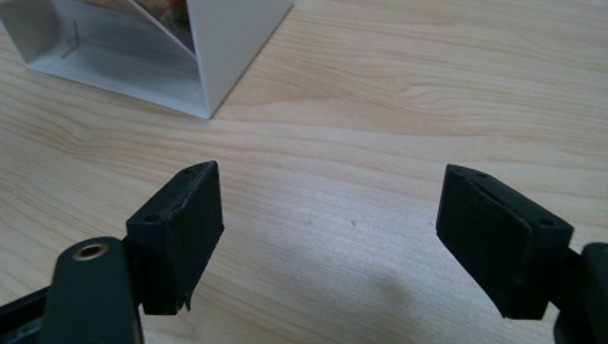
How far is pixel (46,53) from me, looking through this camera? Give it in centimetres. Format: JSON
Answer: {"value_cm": 20.3}
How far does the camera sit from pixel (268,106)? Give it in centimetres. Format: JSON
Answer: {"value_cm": 17.5}
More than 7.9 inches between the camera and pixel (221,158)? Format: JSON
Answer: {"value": false}
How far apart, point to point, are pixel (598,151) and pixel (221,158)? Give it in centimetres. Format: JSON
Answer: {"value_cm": 18.7}
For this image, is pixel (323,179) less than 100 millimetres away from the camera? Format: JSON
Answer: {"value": false}
